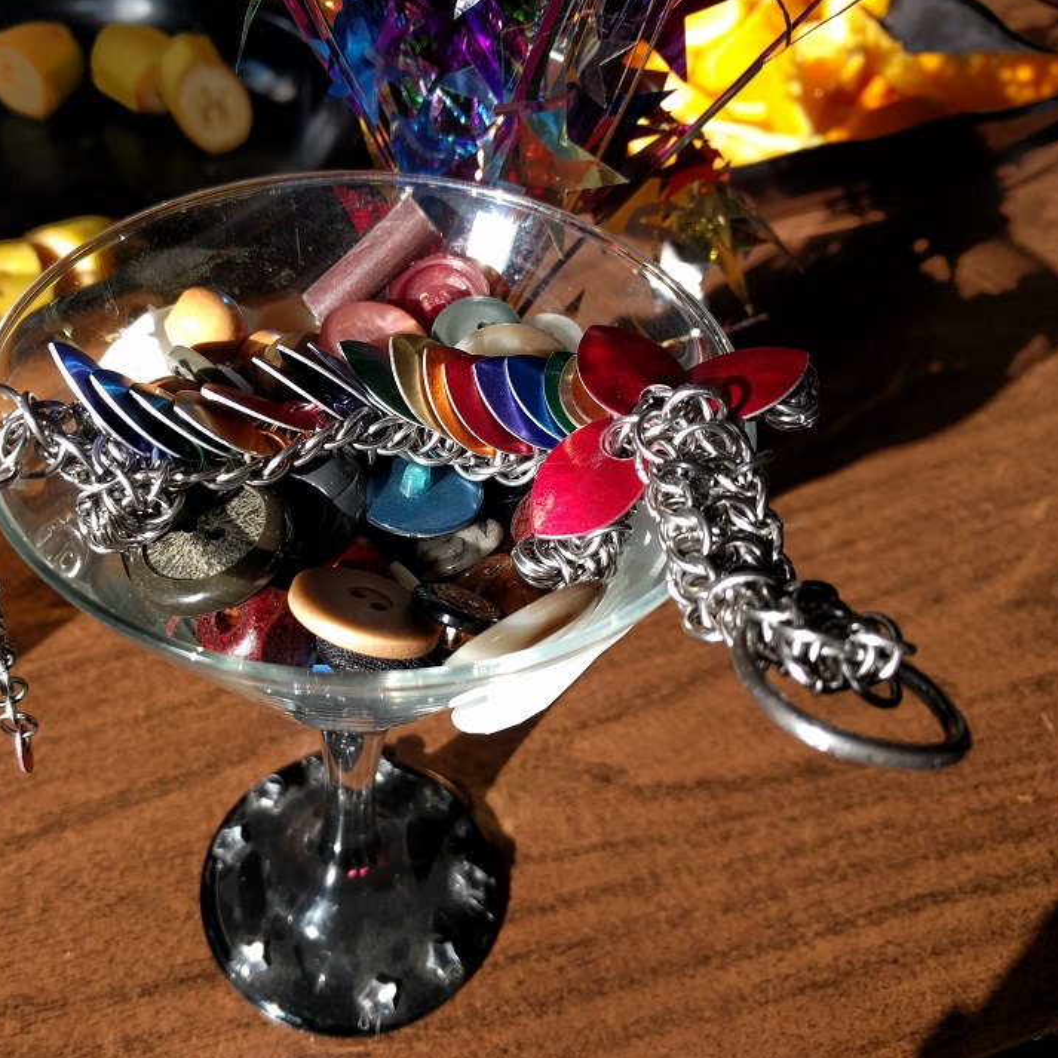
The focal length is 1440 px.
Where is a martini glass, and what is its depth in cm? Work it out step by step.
Pixel: (339, 819)
Opposite edges: (309, 178), (362, 1033)
Span in the image = √((362 − 309)² + (1033 − 178)²) = 857 px
Real span ≈ 17.1 cm
Depth = focal length × real span / span in the image = 1440 × 17.1 / 857 = 28.7 cm
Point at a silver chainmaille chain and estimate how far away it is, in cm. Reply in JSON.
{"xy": [656, 437], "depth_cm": 19.6}
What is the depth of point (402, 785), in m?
0.32
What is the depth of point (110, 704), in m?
0.32
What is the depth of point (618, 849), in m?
0.30
